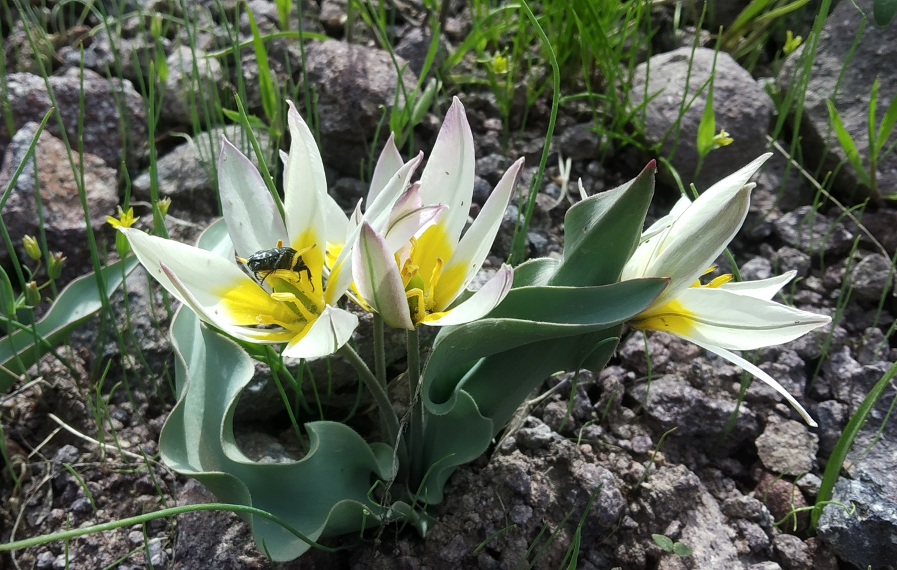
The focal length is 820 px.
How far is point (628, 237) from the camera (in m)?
0.136
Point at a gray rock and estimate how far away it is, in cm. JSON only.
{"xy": [198, 170], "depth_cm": 24.6}
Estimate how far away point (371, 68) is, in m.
0.255
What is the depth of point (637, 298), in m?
0.131
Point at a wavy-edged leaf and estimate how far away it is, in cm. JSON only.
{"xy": [515, 362], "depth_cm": 15.1}
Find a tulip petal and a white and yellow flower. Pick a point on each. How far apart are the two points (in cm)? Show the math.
Tulip petal: pixel (730, 319), depth ≈ 13.9 cm
White and yellow flower: pixel (723, 296), depth ≈ 13.9 cm
Offset in the image plane ≈ 0.4 cm
Depth offset = 13.9 - 13.9 = 0.0 cm
Total distance = sqrt(offset in the image plane^2 + depth offset^2) = sqrt(0.4^2 + 0.0^2) = 0.4 cm
